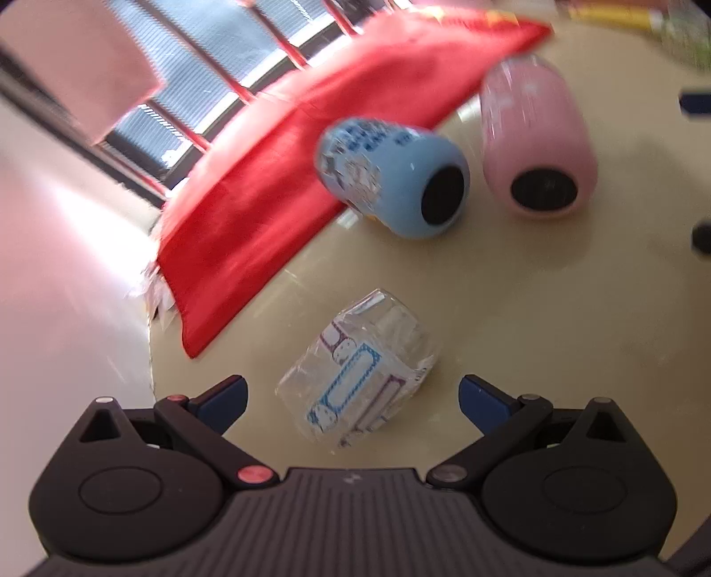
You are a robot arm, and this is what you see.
**Question:** Report the depth value at the point at (115, 301). Use inches.
**Answer:** 18.1 in

**Question:** The point at (187, 99) from the point at (235, 468), distance (inches)?
**Answer:** 27.6 in

**Question:** Which object, the point at (395, 152) or the point at (364, 209), has more distance to the camera?
**Answer:** the point at (364, 209)

